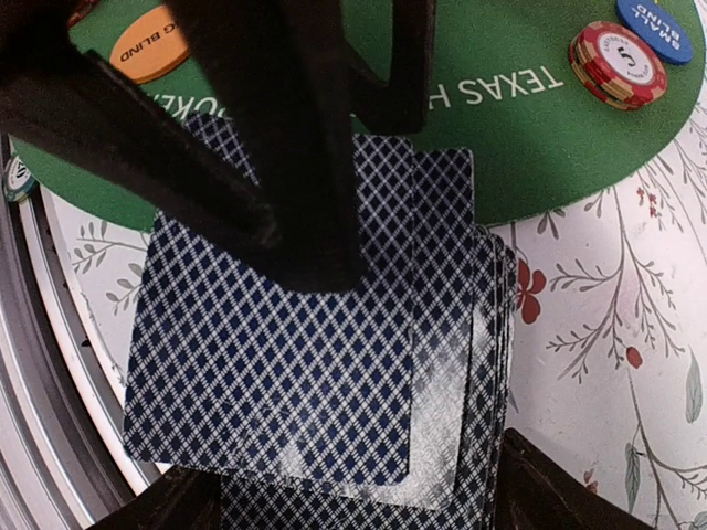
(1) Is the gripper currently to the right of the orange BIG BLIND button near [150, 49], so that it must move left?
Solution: Yes.
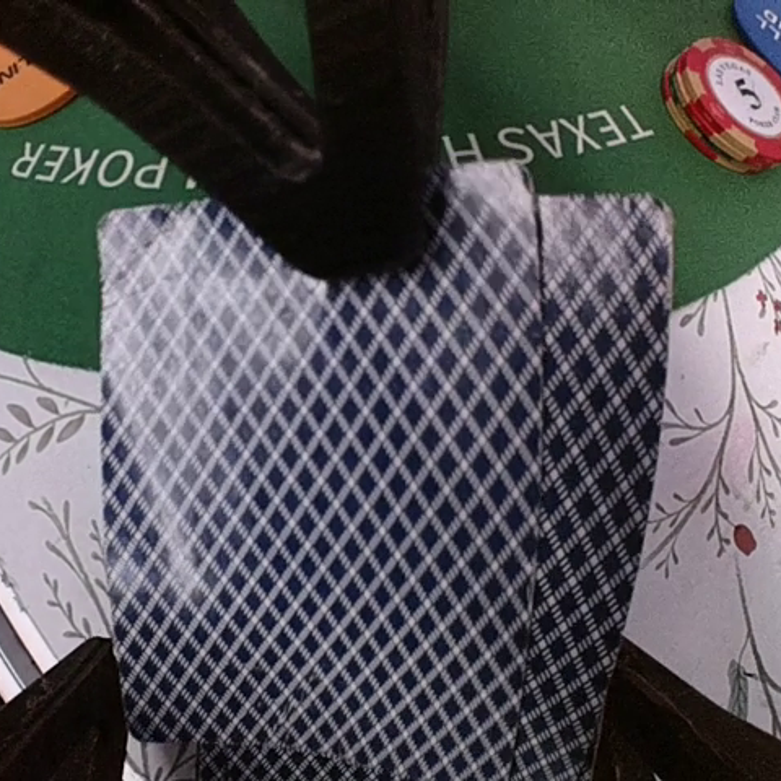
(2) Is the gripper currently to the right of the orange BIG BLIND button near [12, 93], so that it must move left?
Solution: Yes.
